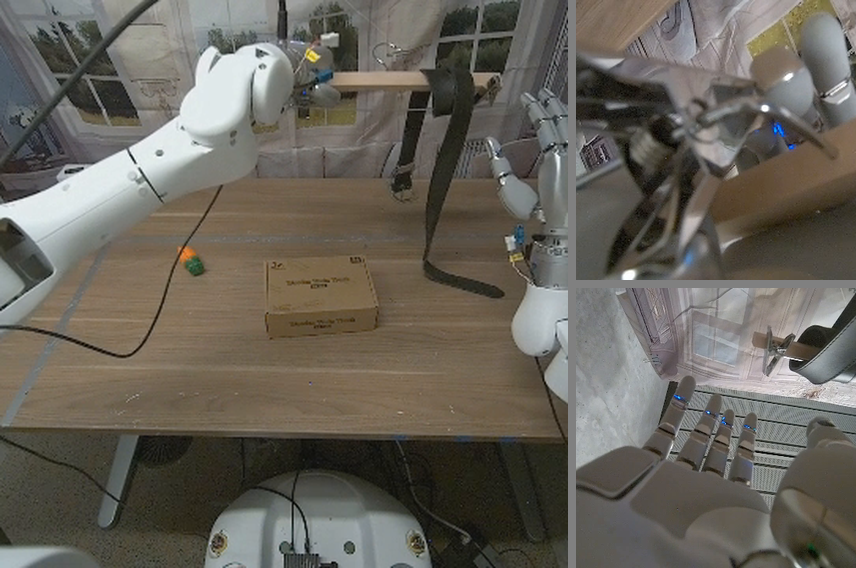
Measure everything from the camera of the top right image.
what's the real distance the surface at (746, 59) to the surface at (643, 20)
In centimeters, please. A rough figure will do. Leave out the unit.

24

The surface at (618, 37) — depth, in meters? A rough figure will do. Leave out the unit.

0.62

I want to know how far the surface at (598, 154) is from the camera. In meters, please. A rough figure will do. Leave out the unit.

0.76

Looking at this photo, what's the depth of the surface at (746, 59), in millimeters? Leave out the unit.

484

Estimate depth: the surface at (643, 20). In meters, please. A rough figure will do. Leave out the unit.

0.59

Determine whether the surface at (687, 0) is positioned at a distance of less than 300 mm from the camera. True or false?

False.

